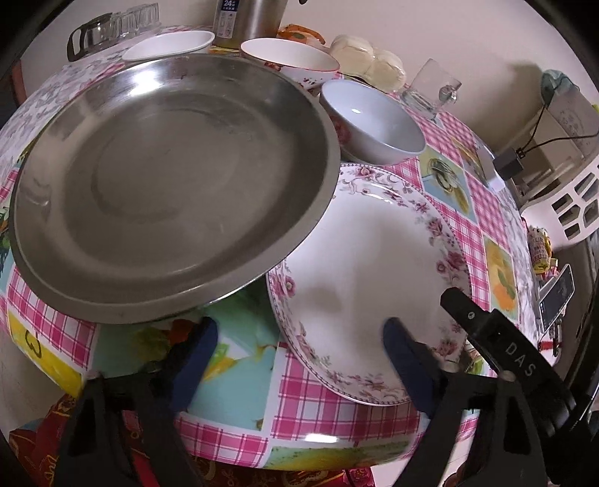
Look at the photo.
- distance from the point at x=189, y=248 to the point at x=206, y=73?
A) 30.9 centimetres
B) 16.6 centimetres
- B
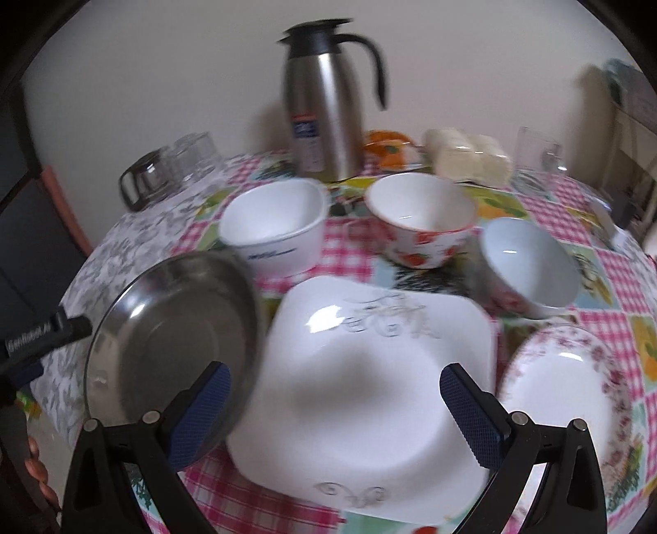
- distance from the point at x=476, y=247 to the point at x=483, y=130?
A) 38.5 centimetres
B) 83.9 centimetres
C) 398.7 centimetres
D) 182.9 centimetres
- A
